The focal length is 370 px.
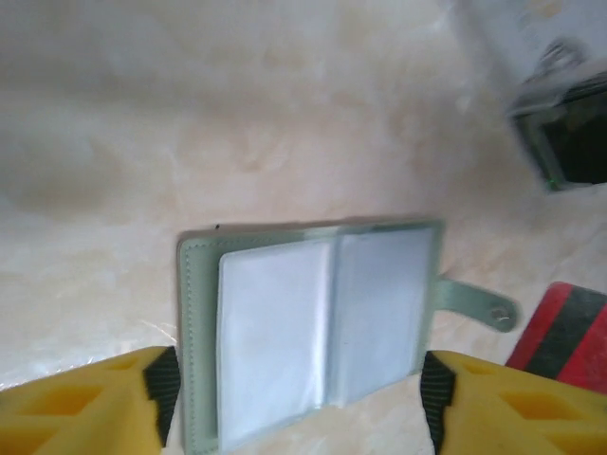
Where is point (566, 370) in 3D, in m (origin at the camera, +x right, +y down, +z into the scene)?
(0.093, 0.048, 0.127)

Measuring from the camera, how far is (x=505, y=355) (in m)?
0.318

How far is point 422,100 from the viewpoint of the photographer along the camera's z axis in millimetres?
201

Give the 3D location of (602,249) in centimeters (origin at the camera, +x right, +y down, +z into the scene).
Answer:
(31.5, 2.0, 38.1)

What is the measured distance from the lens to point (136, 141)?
0.433 ft

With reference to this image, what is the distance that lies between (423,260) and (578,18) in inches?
5.66

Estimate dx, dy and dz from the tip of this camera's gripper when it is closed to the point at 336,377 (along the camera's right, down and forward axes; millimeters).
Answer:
(20, 45, 107)

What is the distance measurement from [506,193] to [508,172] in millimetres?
16

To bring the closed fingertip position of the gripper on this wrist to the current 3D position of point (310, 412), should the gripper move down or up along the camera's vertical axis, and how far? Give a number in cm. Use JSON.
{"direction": "down", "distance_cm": 6.2}

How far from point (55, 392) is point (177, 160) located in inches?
3.59

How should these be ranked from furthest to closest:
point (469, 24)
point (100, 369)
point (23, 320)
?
point (469, 24) → point (23, 320) → point (100, 369)

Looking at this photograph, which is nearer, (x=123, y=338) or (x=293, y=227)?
(x=123, y=338)

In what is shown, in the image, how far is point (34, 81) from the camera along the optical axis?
11.3cm

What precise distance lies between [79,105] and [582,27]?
0.768ft

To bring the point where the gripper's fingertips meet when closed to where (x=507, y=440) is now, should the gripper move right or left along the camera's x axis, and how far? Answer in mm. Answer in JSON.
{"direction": "right", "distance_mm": 33}

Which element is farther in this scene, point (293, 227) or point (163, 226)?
point (293, 227)

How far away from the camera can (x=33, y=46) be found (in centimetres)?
11.2

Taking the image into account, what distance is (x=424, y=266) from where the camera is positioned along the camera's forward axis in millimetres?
221

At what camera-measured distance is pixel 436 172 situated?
220 mm

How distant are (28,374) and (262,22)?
0.514 ft

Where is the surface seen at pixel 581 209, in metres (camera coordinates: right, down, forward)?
(0.258, -0.019, 0.334)

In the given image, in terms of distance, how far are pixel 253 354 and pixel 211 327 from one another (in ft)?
0.084

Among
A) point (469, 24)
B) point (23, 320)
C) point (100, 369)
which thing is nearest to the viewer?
point (100, 369)

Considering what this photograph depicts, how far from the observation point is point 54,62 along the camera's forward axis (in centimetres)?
11.5

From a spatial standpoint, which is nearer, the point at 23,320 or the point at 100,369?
the point at 100,369

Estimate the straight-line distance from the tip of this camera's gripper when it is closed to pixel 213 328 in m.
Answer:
0.074

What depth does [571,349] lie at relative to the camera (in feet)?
0.417
